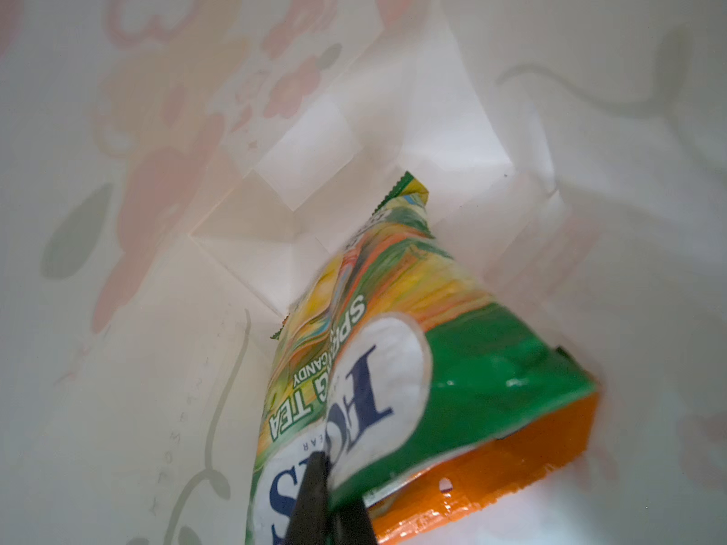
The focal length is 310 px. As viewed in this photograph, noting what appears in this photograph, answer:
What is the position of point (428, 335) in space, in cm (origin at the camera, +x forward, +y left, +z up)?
(8.3, -1.7, -1.6)

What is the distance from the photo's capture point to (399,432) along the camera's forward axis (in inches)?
2.84

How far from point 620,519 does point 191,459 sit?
0.209 metres

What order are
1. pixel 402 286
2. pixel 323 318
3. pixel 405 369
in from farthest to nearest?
pixel 323 318 → pixel 402 286 → pixel 405 369

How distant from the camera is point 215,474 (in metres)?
0.148

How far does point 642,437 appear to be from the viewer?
0.156 m

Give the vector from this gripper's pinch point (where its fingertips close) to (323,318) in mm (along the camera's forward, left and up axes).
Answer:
(58, 8, 35)

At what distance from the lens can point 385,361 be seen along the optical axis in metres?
0.084

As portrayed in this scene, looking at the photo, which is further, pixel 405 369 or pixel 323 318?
pixel 323 318

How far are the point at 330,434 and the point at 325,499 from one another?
0.018 metres

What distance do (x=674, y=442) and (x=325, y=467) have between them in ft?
0.551

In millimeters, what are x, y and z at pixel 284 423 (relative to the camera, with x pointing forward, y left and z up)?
(114, 32, -56)

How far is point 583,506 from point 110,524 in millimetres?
216

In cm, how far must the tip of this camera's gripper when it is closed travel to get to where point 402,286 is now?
5.8

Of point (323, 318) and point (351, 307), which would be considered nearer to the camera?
point (351, 307)

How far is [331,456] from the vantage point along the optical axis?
0.265 ft

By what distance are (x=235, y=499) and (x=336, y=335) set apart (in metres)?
0.110

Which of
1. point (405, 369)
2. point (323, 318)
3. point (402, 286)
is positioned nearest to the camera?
point (405, 369)

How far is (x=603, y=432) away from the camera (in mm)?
162

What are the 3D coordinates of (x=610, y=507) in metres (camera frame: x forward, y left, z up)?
(0.153, -0.116, -0.105)

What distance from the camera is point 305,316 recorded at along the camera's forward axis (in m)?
0.160

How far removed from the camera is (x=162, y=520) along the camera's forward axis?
121 millimetres

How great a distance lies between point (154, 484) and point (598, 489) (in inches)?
8.36

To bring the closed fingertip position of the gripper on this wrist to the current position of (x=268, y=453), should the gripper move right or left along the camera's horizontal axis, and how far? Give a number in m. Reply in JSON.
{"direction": "left", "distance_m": 0.024}

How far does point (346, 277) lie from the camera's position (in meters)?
0.136
